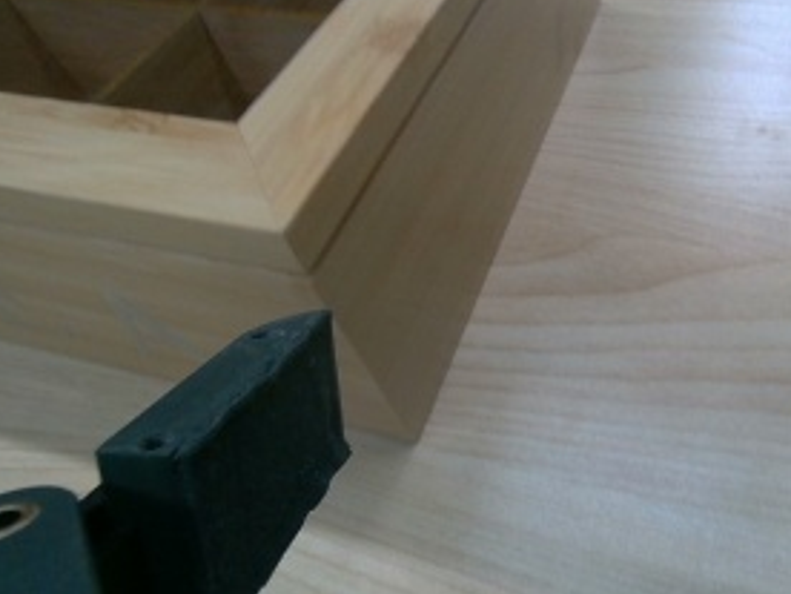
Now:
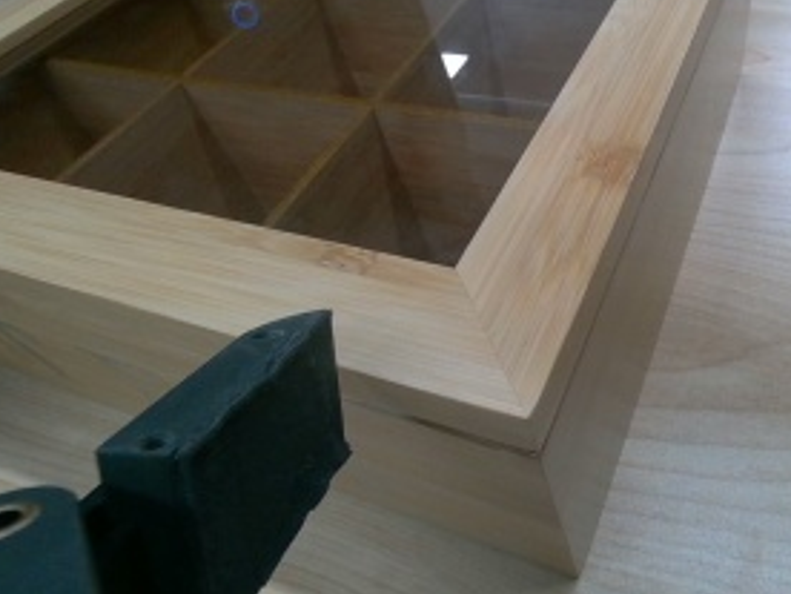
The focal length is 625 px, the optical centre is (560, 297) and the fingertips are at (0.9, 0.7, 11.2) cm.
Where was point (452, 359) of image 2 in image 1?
[222, 193]
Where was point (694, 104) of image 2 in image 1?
[513, 5]
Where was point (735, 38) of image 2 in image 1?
out of view
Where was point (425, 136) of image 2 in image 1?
[250, 35]
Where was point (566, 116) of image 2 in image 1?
[358, 2]
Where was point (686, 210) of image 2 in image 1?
[525, 118]
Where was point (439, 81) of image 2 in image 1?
out of view
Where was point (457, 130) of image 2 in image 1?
[282, 27]
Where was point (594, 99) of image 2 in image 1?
out of view
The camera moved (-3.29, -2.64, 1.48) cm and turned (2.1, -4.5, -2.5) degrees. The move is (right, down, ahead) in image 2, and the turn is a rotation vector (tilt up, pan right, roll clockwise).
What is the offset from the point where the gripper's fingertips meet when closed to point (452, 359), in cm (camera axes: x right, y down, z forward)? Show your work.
In image 1: (222, 193)
Lens distortion: small
Corrected for the turn = (222, 193) rotated by (-2.1, 4.5, 2.5) degrees = (289, 207)
Disparity in x = 289 - 452 = -163 px
Pixels from centre = 289 - 560 = -271 px
Depth = (focal length * move right - pixels from centre * move ahead) / disparity = (625 * (-3.29) - (-271) * 1.48) / (-163) = (-2056.25 - (-401.08)) / (-163) = -1655.17 / (-163) = 10.2 cm
Right of the camera = (x - centre x) * depth / focal length = (452 - 560) * 10.2 / 625 = -1.8 cm
Down from the camera = (y - centre y) * depth / focal length = (359 - 297) * 10.2 / 625 = 1.0 cm
Offset = (right, down, depth) - fingertips = (-1.8, 1.0, 10.2) - (0.9, 0.7, 11.2) = (-2.7, 0.3, -1.0) cm
Between the fingers? maybe
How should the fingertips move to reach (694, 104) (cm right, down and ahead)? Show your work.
In image 1: (513, 5)
Lens distortion: small
Corrected for the turn = (513, 5) rotated by (-2.1, 4.5, 2.5) degrees = (575, 32)
Disparity in x = 575 - 694 = -119 px
Pixels from centre = 575 - 560 = 15 px
Depth = (focal length * move right - pixels from centre * move ahead) / disparity = (625 * (-3.29) - 15 * 1.48) / (-119) = (-2056.25 - 22.2) / (-119) = -2078.45 / (-119) = 17.5 cm
Right of the camera = (x - centre x) * depth / focal length = (694 - 560) * 17.5 / 625 = 3.8 cm
Down from the camera = (y - centre y) * depth / focal length = (104 - 297) * 17.5 / 625 = -5.4 cm
Offset = (right, down, depth) - fingertips = (3.8, -5.4, 17.5) - (0.9, 0.7, 11.2) = (2.9, -6.1, 6.3) cm
Between the fingers? no
